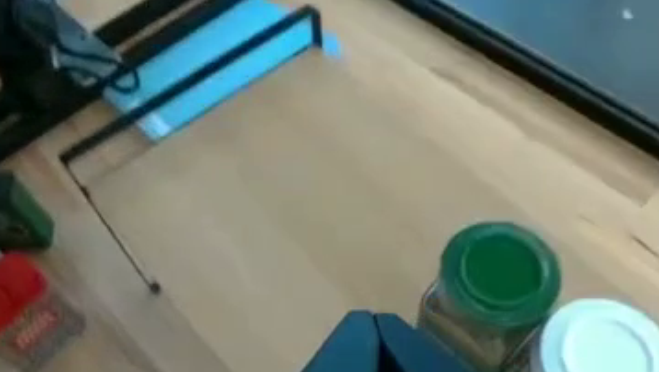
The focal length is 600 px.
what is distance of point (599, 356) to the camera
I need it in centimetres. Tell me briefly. Along the camera's viewing axis, point (599, 356) is 20.2 centimetres out.
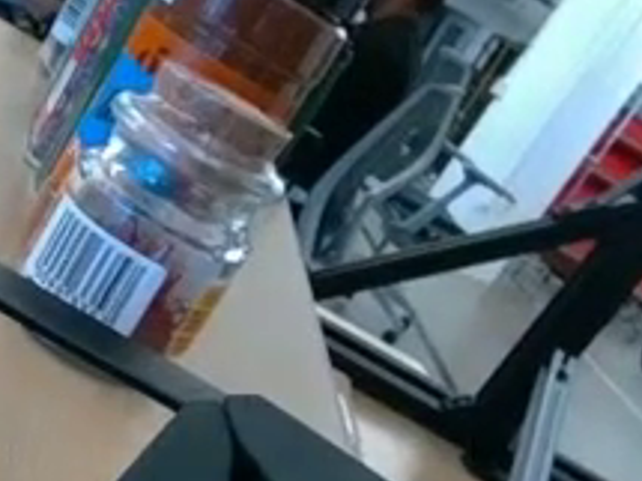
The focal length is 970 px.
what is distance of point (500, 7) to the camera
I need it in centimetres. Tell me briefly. Along the camera's viewing axis, point (500, 7) is 483.9 centimetres out.
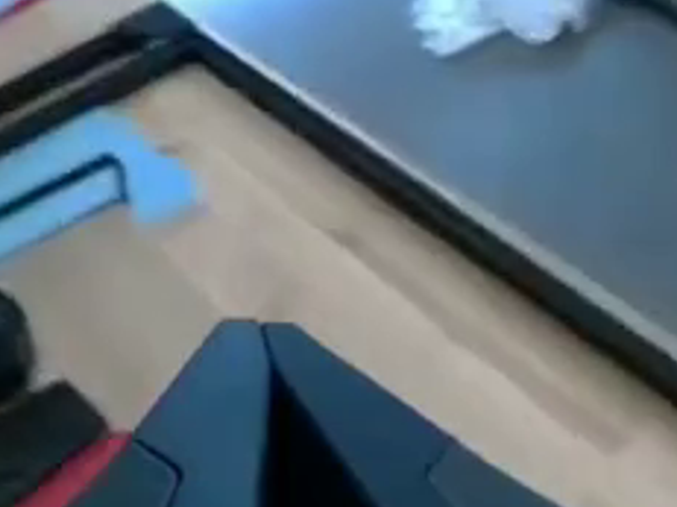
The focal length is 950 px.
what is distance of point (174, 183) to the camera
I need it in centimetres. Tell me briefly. Along the camera's viewing axis, point (174, 183) is 73.4 centimetres out.
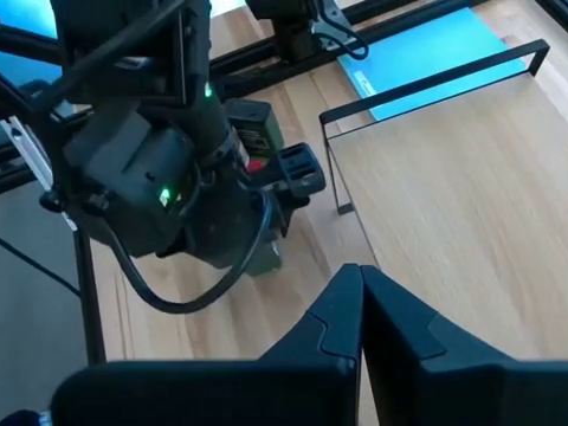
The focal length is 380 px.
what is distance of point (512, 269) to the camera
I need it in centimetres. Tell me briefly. Along the camera's viewing axis, point (512, 269) is 26.2 centimetres out.
